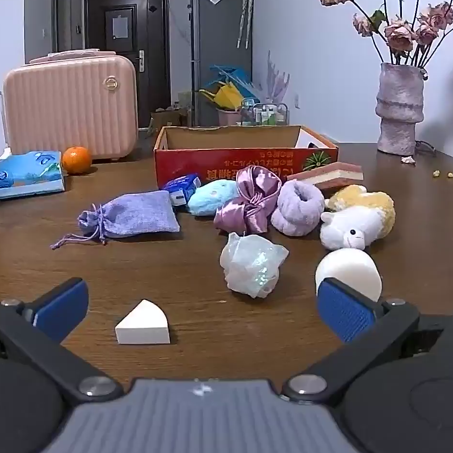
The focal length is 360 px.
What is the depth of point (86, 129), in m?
0.757
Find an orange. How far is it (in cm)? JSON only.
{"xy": [77, 160], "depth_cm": 70.3}
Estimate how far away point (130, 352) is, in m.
0.272
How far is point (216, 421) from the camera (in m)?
0.050
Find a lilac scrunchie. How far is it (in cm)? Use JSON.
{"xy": [300, 207], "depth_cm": 43.4}
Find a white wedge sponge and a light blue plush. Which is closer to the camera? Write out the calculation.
White wedge sponge: pixel (143, 323), depth ≈ 27.8 cm
Light blue plush: pixel (213, 196), depth ≈ 50.2 cm
Comparison: 27.8 < 50.2
Closer: white wedge sponge
